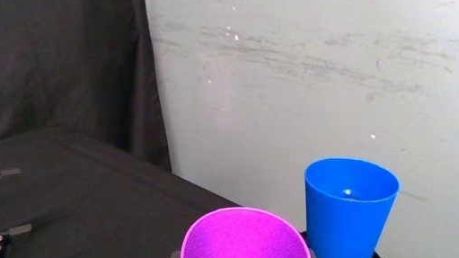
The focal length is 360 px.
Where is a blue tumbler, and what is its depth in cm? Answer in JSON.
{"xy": [344, 233], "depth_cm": 23.5}
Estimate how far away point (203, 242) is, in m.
0.162
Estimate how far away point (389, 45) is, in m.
0.560
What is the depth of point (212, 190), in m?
1.013
